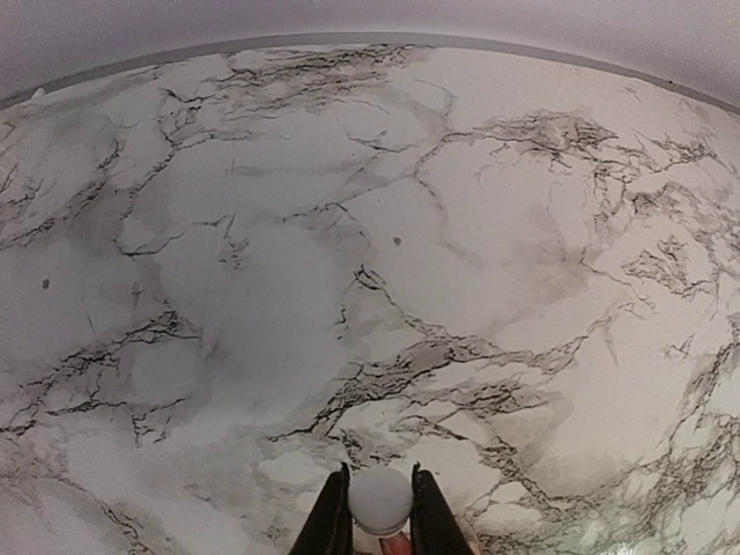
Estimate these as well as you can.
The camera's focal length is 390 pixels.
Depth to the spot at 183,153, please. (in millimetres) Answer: roughly 175 mm
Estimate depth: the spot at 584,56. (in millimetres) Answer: roughly 256 mm
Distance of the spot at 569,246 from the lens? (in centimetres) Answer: roughly 19.2 cm
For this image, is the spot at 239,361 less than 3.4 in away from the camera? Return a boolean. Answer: false
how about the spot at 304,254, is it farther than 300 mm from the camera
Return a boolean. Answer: false
